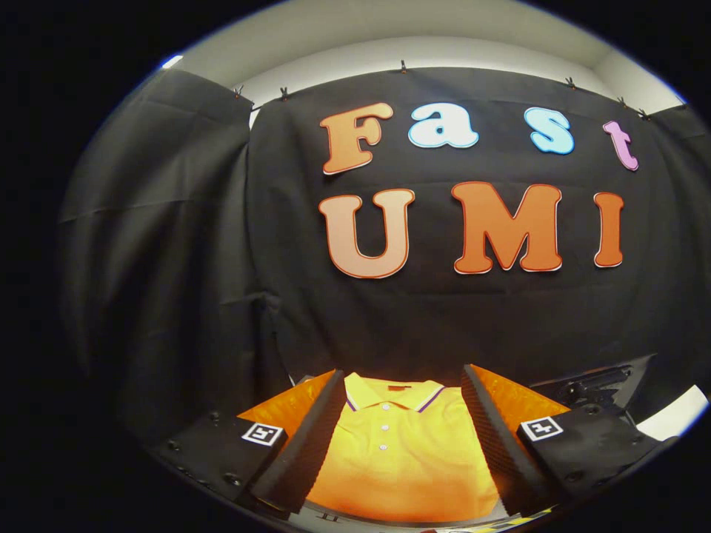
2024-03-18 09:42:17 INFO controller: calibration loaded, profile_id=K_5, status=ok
Work out how far the black cloth wall located at (442,318) is from the spot at pixel (247,345). In inches, please. Return JSON.
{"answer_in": 26.2}

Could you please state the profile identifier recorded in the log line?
The recorded profile identifier is K_5.

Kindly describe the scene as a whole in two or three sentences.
The scene is viewed through a wide fisheye lens, with a black cloth hung across the background and colourful letters reading "Fast UMI" attached to it. In the foreground, a yellow collared shirt with white buttons lies between two black and orange gripper fingers, each accompanied by a black and white square marker. A pale wall and ceiling are visible above the cloth.

How much farther from the camera is the spot at pixel (296,154) than the spot at pixel (440,127), in inches? Return JSON.
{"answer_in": 6.0}

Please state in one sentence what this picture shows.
The picture shows a fisheye view of a yellow polo shirt lying between two gripper fingers, with a black cloth backdrop behind bearing letters that spell "Fast UMI".

